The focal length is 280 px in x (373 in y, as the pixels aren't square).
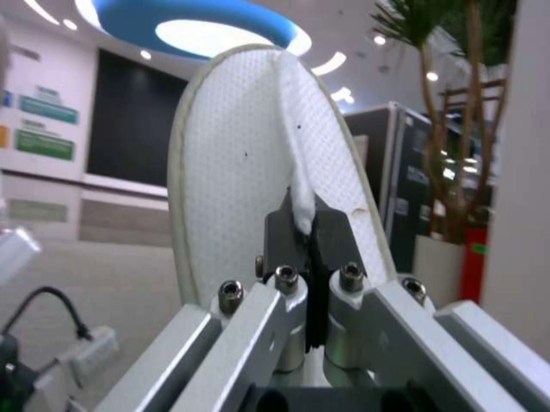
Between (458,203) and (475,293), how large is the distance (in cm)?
48.6

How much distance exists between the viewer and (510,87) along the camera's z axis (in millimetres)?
1336

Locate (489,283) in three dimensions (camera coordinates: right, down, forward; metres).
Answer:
(1.056, 0.291, 1.336)

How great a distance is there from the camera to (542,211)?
119.9 centimetres

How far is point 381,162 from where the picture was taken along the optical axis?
248.1cm

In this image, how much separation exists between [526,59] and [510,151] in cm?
33.4

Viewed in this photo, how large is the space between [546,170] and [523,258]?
1.017 ft

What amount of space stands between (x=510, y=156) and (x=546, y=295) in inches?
19.38

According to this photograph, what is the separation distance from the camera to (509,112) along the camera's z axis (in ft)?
4.366

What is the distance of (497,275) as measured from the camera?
1313mm

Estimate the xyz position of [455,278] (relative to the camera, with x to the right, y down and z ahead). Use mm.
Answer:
(1095, 338, 1650)

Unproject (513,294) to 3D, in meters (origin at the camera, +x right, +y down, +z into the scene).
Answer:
(1.101, 0.311, 1.253)

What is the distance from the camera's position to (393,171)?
8.052 feet

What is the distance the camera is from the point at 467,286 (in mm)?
1546

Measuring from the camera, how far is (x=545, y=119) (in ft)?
4.015

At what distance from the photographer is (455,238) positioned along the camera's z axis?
5.798 feet

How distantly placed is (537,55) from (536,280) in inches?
30.54
